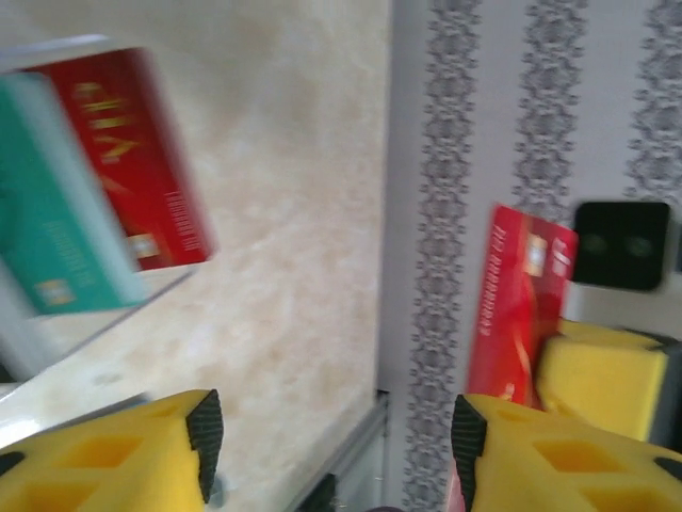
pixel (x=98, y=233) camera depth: 5.9 inches
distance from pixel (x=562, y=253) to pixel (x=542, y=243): 0.6 inches
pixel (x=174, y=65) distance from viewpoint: 10.0 inches
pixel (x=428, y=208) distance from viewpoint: 25.1 inches
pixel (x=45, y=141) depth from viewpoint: 5.1 inches
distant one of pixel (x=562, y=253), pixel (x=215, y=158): pixel (x=215, y=158)
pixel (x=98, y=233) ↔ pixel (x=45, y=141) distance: 1.3 inches
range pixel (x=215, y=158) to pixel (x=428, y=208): 16.2 inches
